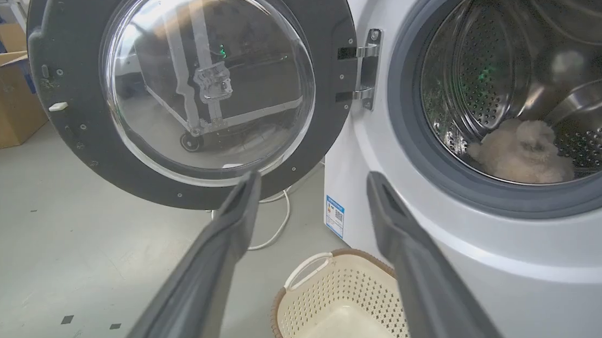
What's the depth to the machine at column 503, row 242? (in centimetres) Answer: 38.0 cm or so.
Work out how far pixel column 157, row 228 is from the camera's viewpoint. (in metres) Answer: Its depth is about 0.829 m.
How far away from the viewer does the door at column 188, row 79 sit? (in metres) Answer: 0.354 m.
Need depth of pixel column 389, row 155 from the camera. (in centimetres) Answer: It's roughly 51.2 cm from the lens.
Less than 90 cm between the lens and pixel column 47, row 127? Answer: no
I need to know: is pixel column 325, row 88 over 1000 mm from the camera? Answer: no
